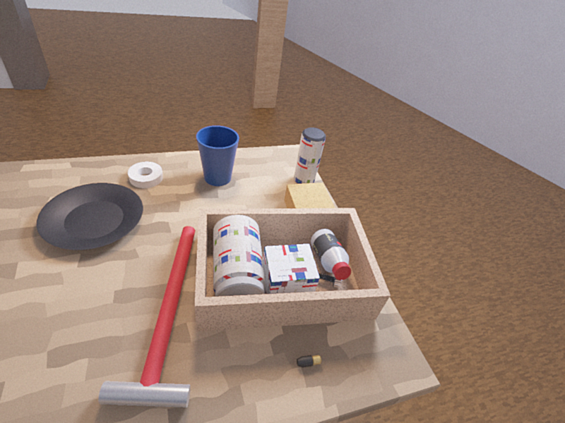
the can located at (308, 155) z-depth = 0.775 m.
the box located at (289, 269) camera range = 0.553 m.
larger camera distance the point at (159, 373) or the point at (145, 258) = The point at (145, 258).
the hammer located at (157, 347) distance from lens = 0.494 m.
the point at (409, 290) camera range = 1.738 m.
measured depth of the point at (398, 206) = 2.205 m.
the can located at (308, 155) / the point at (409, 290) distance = 1.237 m.
